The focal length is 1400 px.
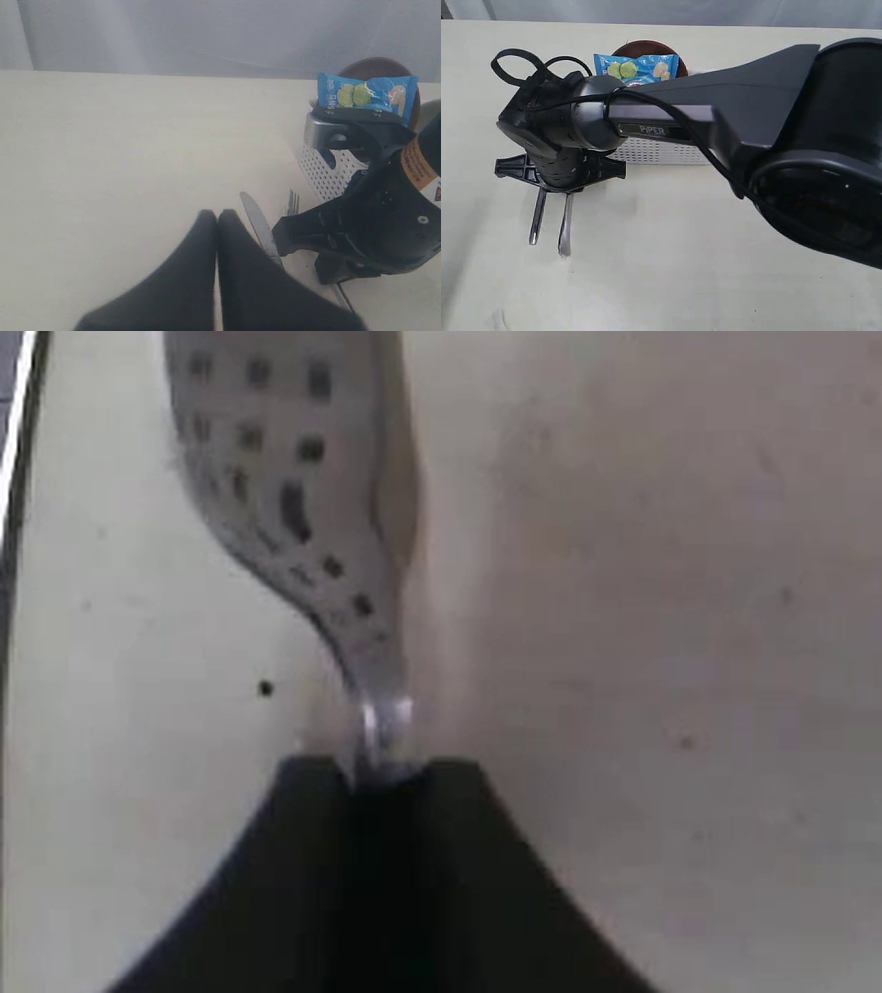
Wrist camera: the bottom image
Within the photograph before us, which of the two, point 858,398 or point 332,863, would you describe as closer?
point 332,863

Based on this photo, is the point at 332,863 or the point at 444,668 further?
the point at 444,668

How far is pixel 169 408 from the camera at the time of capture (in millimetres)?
127

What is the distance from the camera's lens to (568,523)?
0.128m

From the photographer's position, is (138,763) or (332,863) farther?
(138,763)

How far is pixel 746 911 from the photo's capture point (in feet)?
0.436

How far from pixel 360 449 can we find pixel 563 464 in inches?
0.72

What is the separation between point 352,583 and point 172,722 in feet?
0.073

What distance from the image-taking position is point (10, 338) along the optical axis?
126 millimetres

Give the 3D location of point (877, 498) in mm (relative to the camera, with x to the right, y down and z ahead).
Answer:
(38, -15, 126)

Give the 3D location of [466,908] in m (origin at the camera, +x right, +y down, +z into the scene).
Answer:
(0.002, 0.016, 0.093)

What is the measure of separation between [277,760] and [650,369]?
0.049 meters

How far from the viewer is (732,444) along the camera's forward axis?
126mm

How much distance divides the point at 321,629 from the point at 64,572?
0.082 feet

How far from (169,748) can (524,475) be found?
4.2cm

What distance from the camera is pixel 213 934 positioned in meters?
0.087

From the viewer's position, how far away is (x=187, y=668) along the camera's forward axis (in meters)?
0.132

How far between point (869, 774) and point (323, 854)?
0.183 ft

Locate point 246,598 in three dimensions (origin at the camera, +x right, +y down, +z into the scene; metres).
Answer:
(-0.018, -0.006, 0.130)

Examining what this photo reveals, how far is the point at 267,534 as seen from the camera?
126 millimetres

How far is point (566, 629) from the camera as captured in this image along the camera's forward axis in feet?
0.425
